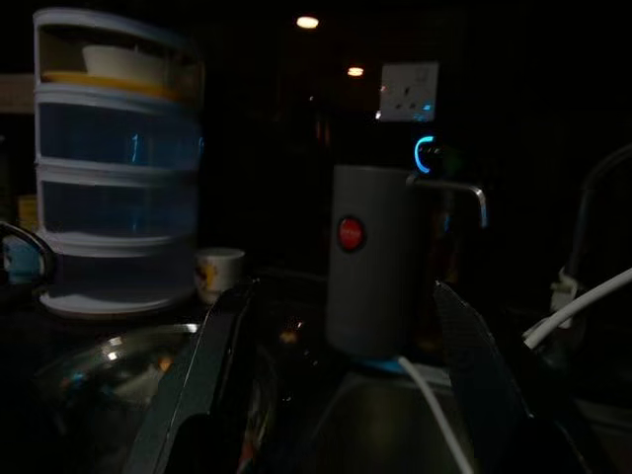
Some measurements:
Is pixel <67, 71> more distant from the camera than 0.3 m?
yes
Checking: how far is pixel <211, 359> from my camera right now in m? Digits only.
0.075
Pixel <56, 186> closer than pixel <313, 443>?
no
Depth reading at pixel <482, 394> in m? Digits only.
0.079
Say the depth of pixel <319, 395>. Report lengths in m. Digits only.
0.434
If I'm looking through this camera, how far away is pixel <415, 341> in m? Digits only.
0.548
